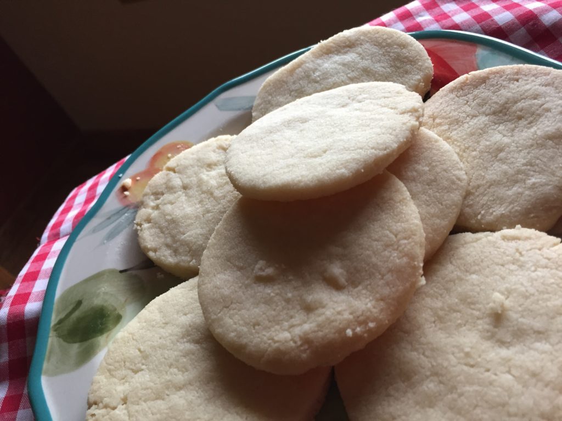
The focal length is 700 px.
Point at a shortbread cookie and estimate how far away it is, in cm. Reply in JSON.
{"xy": [311, 274], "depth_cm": 19.0}
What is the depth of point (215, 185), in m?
0.232
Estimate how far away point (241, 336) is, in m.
0.188
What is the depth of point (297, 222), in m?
0.197
